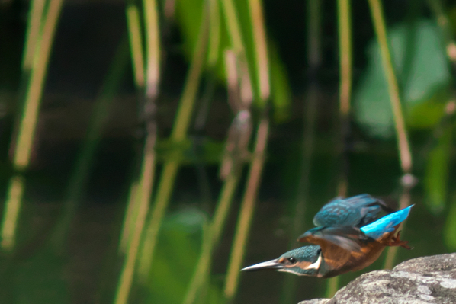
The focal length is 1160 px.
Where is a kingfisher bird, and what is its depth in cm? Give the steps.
Location: (343, 238)
Edge pixels: (243, 270), (412, 206)
Apparent size = sqrt((412 - 243)^2 + (270 - 206)^2) = 181 px
Real size: about 15.3 cm
Distance from the camera = focal length * real size / apparent size = 1160 * 15.3 / 181 = 98.1 cm
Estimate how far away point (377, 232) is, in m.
0.983
